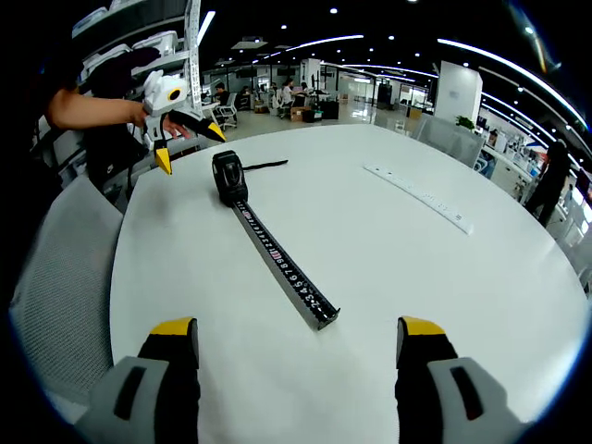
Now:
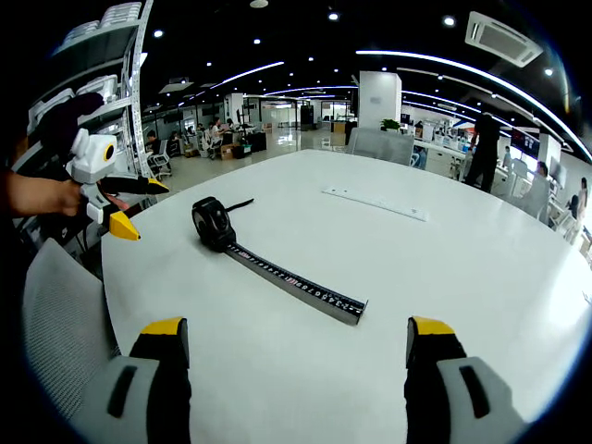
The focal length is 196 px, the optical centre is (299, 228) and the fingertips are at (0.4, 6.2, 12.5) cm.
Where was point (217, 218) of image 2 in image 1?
[229, 172]
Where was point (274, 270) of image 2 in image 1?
[265, 238]
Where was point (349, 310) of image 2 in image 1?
[316, 311]
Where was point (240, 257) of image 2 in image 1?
[242, 216]
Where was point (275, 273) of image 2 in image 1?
[264, 241]
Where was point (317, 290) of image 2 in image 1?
[295, 274]
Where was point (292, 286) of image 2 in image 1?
[273, 260]
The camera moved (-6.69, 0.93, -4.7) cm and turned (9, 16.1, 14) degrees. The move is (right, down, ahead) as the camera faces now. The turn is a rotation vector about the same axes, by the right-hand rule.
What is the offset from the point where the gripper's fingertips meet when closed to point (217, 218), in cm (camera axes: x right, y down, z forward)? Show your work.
In image 1: (229, 172)
Lens distortion: small
With the camera's turn undone = (229, 172) rotated by (-9, -16.1, -14) degrees = (151, 226)
Disparity in x = 151 - 217 = -66 px
Pixels from centre = 151 - 299 = -148 px
Depth = (focal length × move right - pixels from centre × move ahead) / disparity = (196 × (-6.69) - (-148) × (-4.7)) / (-66) = (-1311.24 - 695.6) / (-66) = -2006.84 / (-66) = 30.4 cm
Right of the camera ≈ -13.6 cm
Down from the camera ≈ -1.7 cm
Offset = (right, down, depth) - fingertips = (-13.6, -1.7, 30.4) - (0.4, 6.2, 12.5) = (-14.0, -7.9, 17.9) cm
Would closing now pinch that exact spot? no
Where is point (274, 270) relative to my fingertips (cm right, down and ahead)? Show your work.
In image 1: (265, 238)
Lens distortion: small
With the camera's turn undone = (265, 238) rotated by (-9, -16.1, -14) degrees = (210, 288)
Disparity in x = 210 - 274 = -64 px
Pixels from centre = 210 - 299 = -89 px
Depth = (focal length × move right - pixels from centre × move ahead) / disparity = (196 × (-6.69) - (-89) × (-4.7)) / (-64) = (-1311.24 - 418.3) / (-64) = -1729.54 / (-64) = 27.0 cm
Right of the camera ≈ -3.6 cm
Down from the camera ≈ 5.9 cm
Offset = (right, down, depth) - fingertips = (-3.6, 5.9, 27.0) - (0.4, 6.2, 12.5) = (-4.0, -0.3, 14.5) cm
Would closing now pinch that exact spot? no
